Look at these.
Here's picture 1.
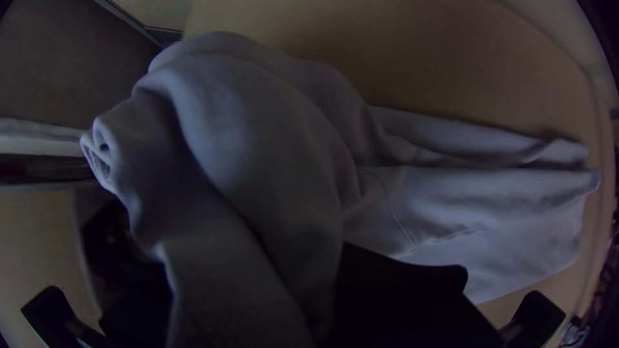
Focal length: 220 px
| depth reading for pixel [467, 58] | 15 centimetres |
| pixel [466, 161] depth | 13 centimetres |
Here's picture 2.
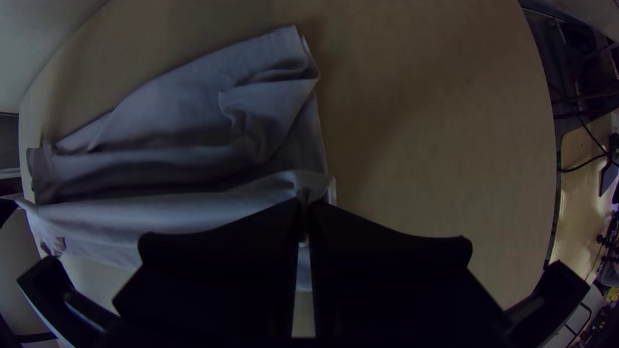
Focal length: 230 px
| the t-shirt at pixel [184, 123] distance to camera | 17 centimetres |
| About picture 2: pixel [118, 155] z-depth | 18 centimetres |
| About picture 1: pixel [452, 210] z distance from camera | 13 centimetres |
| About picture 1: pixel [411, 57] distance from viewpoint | 16 centimetres |
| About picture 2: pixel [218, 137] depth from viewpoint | 17 centimetres |
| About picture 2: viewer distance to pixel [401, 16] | 16 centimetres |
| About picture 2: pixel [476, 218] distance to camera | 18 centimetres |
